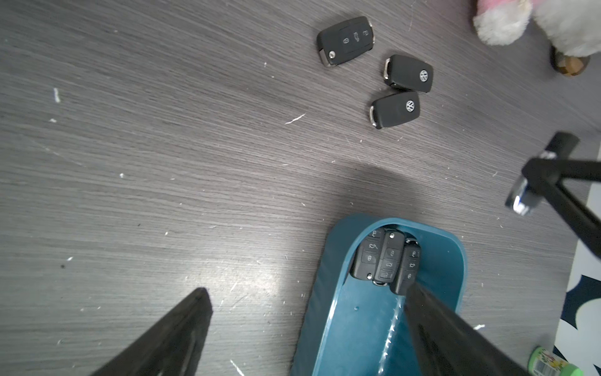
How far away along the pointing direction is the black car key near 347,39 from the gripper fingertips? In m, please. 0.193
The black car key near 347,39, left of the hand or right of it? right
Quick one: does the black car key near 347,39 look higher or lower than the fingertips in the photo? higher
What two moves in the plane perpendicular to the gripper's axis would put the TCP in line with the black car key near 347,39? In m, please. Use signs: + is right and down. (0.044, -0.112)
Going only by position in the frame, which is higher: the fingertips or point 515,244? point 515,244
